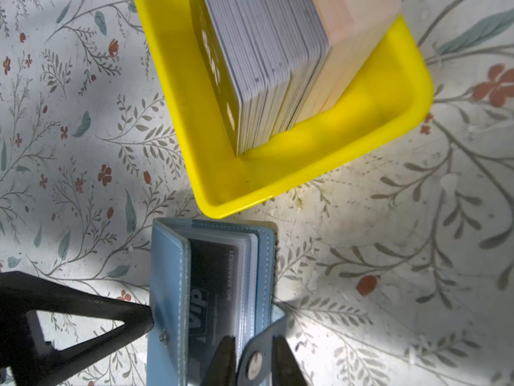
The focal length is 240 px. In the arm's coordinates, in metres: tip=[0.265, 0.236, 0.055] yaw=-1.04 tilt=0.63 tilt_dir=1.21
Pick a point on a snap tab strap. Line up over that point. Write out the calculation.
Snap tab strap: at (255, 365)
Spot straight below the gripper: (257, 351)
Gap right in the image ≈ -0.002 m
Gap up in the image ≈ -0.007 m
Image right, in the arm's axes = (cos(yaw), sin(yaw)) = (cos(-1.04), sin(-1.04)) = (0.506, -0.862)
Image up, in the arm's axes = (-sin(yaw), cos(yaw)) = (0.862, 0.506)
Move = gap right × image right + gap up × image up = -0.002 × (0.506, -0.862) + (-0.007) × (0.862, 0.506) = (-0.007, -0.002) m
Target = tip + move = (0.265, 0.236) + (-0.007, -0.002) = (0.258, 0.234) m
Distance to move = √((-0.007)² + (-0.002)²) = 0.007 m
Lined up to begin with (within 0.02 m)? 0.007 < 0.02, so yes
